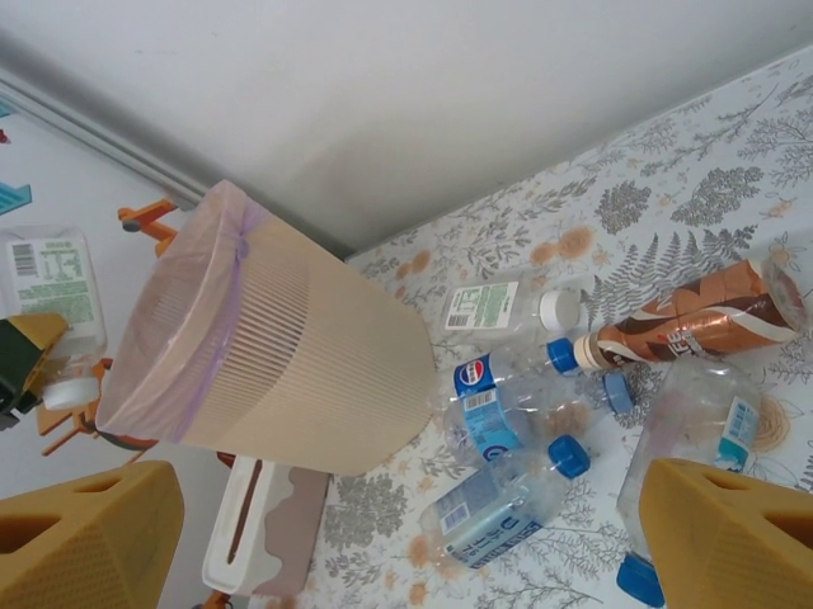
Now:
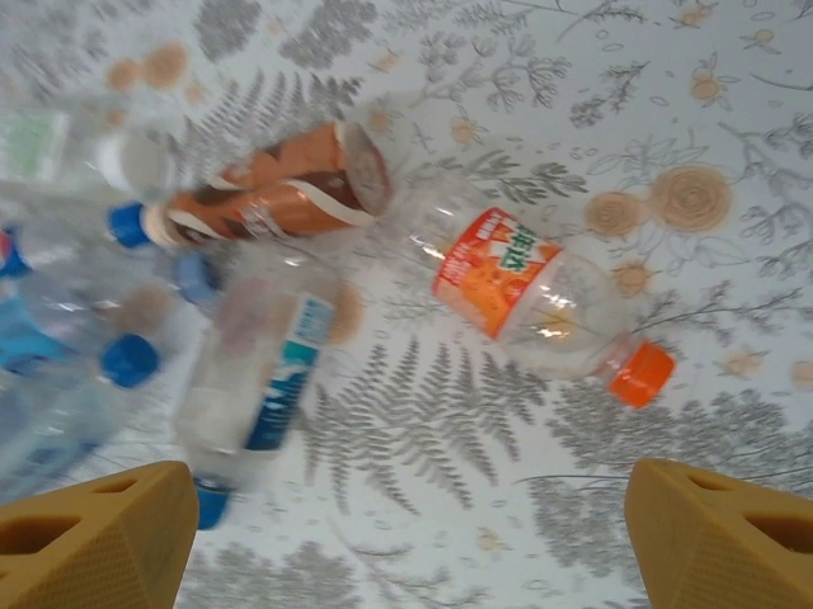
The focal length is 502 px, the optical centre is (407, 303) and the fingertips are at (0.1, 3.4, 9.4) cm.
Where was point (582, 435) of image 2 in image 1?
out of view
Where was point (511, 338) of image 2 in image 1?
out of view
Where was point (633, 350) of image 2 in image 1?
out of view
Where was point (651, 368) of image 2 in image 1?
out of view
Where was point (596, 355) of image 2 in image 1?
out of view
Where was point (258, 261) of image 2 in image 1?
[685, 373]
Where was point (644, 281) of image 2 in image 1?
out of view
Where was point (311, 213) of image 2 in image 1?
[734, 333]
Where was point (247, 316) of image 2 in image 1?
[677, 418]
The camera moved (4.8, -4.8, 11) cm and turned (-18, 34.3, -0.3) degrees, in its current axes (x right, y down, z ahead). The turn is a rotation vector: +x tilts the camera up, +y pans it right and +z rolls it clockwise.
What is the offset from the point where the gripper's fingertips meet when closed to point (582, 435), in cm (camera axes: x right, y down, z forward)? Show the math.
Match in image 1: out of view, so can't triangulate
Depth ≈ 26.6 cm
Right of the camera = (x − centre x) × depth ÷ focal length = (582 − 407) × 26.6 ÷ 502 = 9.3 cm
Down from the camera = (y − centre y) × depth ÷ focal length = (435 − 303) × 26.6 ÷ 502 = 7.0 cm
Offset = (right, down, depth) − fingertips = (9.3, 7.0, 26.6) − (0.1, 3.4, 9.4) = (9.2, 3.6, 17.2) cm
Between the fingers? no
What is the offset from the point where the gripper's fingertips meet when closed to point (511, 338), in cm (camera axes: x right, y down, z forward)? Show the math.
Match in image 1: out of view, so can't triangulate
Depth ≈ 23.9 cm
Right of the camera = (x − centre x) × depth ÷ focal length = (511 − 407) × 23.9 ÷ 502 = 5.0 cm
Down from the camera = (y − centre y) × depth ÷ focal length = (338 − 303) × 23.9 ÷ 502 = 1.7 cm
Offset = (right, down, depth) − fingertips = (5.0, 1.7, 23.9) − (0.1, 3.4, 9.4) = (4.9, -1.7, 14.5) cm
Between the fingers? no
